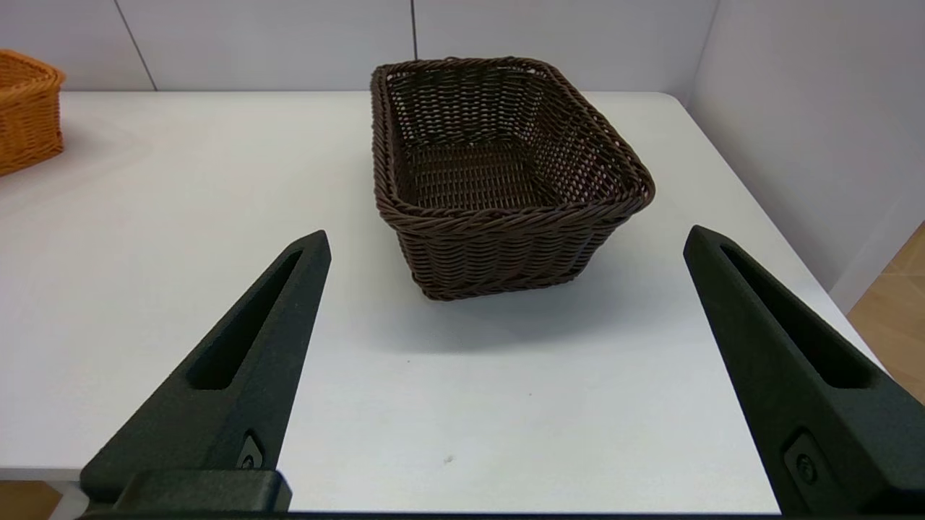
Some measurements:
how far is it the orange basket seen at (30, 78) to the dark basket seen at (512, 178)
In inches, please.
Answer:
roughly 22.5 inches
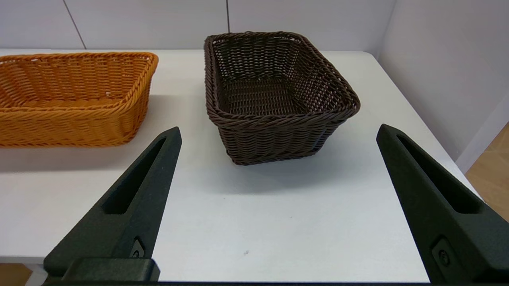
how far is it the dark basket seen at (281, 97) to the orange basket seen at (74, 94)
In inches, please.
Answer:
roughly 15.5 inches
